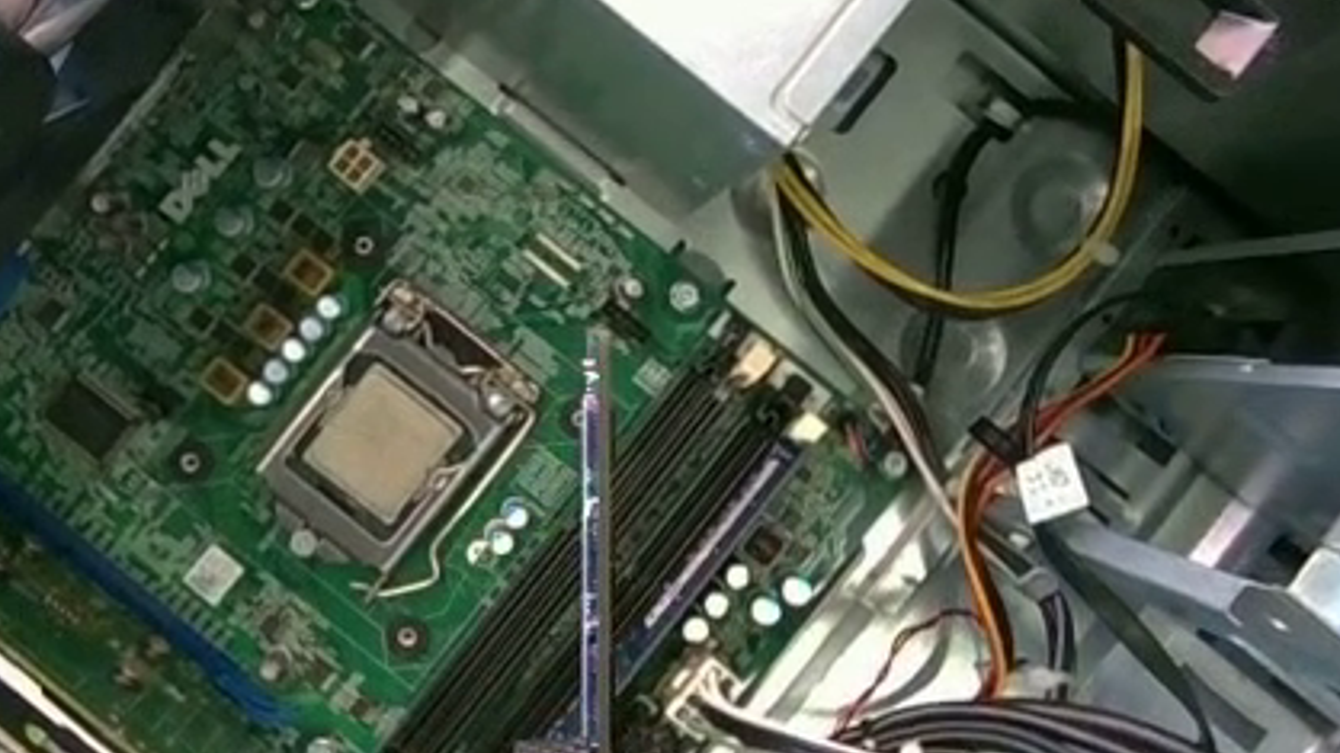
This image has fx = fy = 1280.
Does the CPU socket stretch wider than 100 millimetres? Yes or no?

No.

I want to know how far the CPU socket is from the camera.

338 millimetres.

